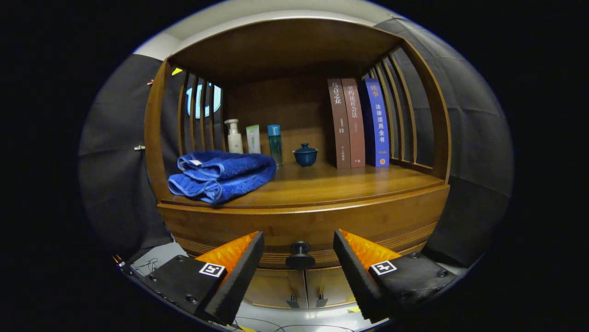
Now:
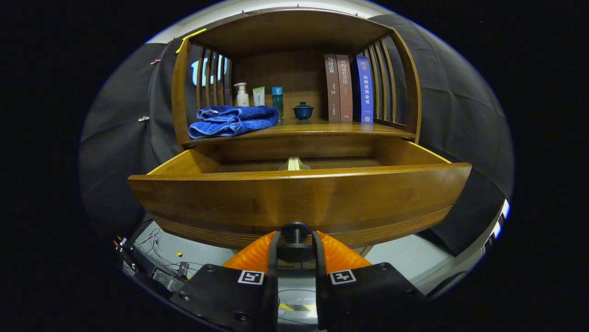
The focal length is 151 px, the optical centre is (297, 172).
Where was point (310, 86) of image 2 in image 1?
[313, 121]
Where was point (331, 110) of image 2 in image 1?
[339, 155]
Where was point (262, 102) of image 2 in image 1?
[257, 145]
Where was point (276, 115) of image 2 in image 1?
[272, 165]
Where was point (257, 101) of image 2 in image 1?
[252, 144]
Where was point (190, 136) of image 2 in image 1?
[170, 190]
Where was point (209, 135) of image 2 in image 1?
[188, 196]
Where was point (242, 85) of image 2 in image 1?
[234, 122]
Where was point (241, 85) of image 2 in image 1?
[232, 122]
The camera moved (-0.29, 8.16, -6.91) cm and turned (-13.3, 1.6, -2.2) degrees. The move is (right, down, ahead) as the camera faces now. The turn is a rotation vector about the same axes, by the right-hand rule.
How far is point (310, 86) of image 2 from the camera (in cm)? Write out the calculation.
In image 1: (313, 121)
Lens distortion: too large to triangulate
Depth by eye ≈ 49.6 cm
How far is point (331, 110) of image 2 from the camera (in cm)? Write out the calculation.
In image 1: (339, 155)
Lens distortion: too large to triangulate
Depth by eye ≈ 40.4 cm
